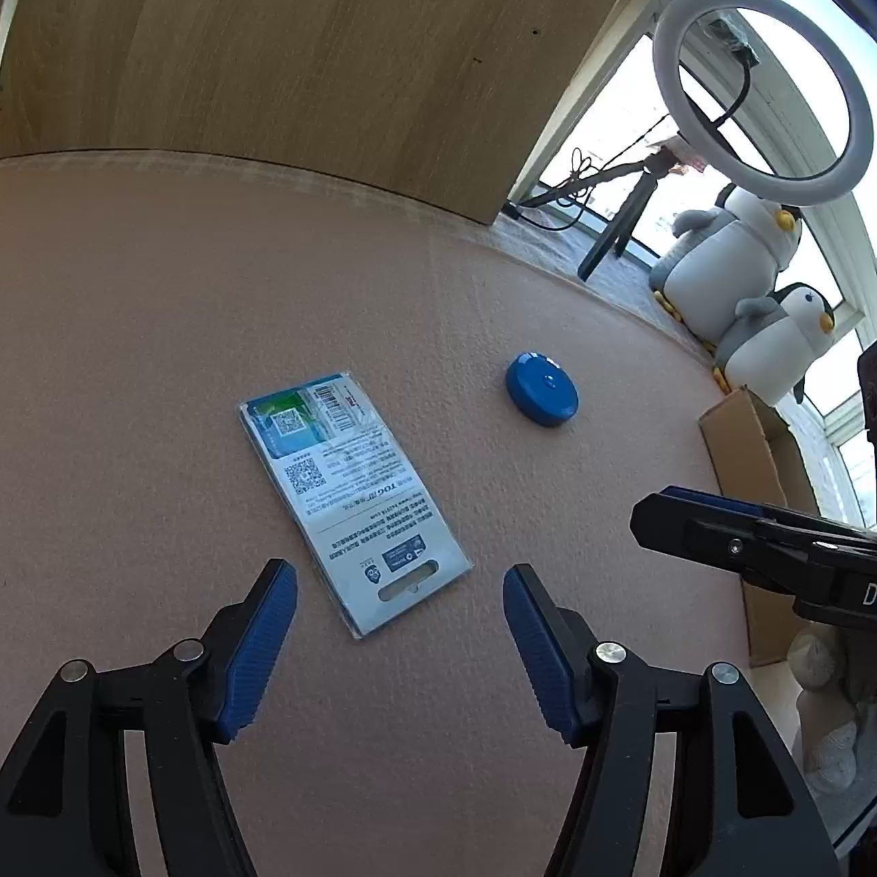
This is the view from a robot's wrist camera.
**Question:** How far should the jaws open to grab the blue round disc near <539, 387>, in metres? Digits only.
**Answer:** 0.048

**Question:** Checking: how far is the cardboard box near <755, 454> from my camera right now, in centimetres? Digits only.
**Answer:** 27.0

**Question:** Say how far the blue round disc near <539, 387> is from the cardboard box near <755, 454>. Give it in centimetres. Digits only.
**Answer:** 23.5

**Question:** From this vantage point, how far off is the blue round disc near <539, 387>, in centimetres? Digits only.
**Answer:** 23.5

